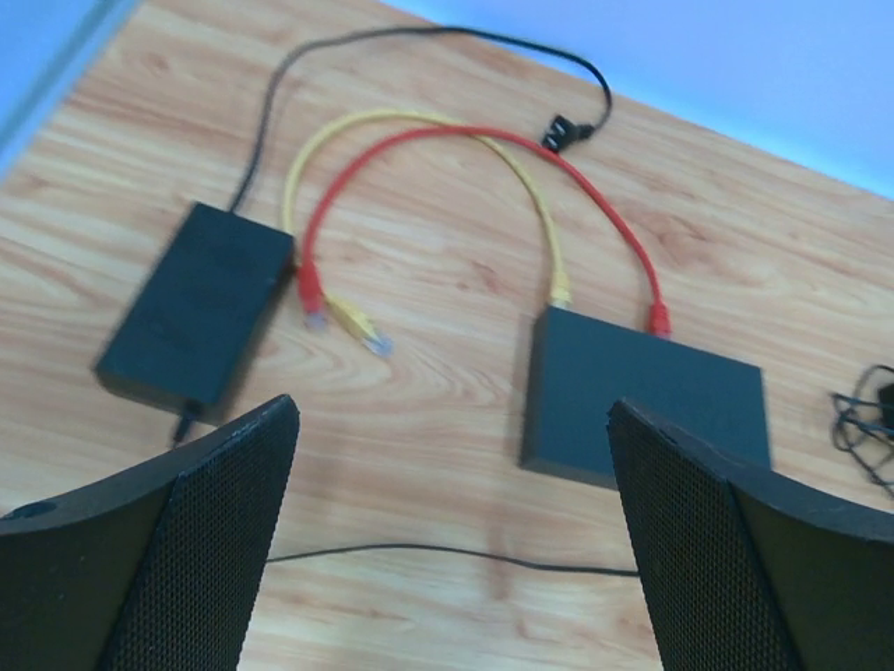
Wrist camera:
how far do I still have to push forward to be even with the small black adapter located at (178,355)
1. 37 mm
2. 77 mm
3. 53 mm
2.
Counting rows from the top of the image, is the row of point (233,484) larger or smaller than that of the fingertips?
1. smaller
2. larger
2.
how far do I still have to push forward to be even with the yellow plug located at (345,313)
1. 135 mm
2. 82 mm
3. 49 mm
1.
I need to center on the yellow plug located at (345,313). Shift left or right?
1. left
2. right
1.
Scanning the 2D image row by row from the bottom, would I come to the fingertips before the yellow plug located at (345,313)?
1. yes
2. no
1.
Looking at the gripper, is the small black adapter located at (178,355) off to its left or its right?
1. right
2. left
2.
